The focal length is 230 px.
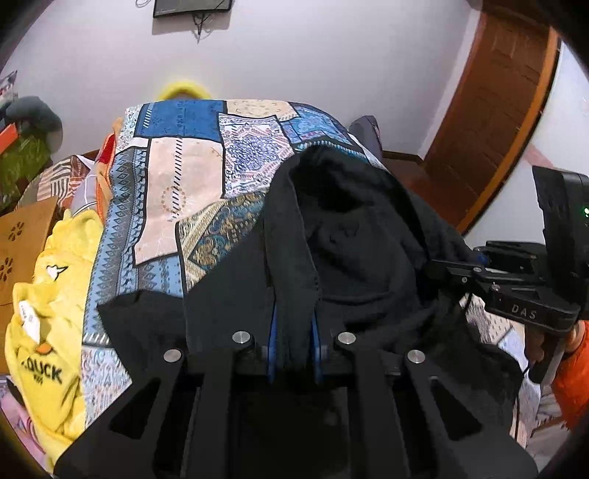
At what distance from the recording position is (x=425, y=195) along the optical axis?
1599mm

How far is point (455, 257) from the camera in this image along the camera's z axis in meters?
0.157

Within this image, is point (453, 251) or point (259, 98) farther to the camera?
point (259, 98)

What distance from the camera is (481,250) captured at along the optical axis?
0.520ft

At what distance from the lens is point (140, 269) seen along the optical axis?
0.979ft

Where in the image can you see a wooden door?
(494, 110)

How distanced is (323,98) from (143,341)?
5.035 feet

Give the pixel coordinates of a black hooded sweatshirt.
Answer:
[352,235]

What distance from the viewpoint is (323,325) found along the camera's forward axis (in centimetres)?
8.5

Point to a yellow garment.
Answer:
(48, 294)

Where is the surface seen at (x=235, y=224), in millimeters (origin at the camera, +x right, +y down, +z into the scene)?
(-89, -20, 329)

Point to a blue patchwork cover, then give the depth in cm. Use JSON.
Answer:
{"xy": [184, 177], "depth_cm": 39.2}

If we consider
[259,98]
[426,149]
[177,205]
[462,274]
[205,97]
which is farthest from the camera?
[426,149]

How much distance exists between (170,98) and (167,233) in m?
1.090

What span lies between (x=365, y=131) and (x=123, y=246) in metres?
1.491

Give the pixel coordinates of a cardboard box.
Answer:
[21,235]

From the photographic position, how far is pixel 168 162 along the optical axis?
372 millimetres

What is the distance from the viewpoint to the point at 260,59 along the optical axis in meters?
0.955

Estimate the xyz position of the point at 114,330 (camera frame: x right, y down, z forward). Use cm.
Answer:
(-17.5, 9.0, 15.4)

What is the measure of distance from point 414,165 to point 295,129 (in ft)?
6.025

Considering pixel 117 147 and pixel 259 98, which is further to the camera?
pixel 259 98

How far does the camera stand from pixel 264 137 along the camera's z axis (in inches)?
20.37
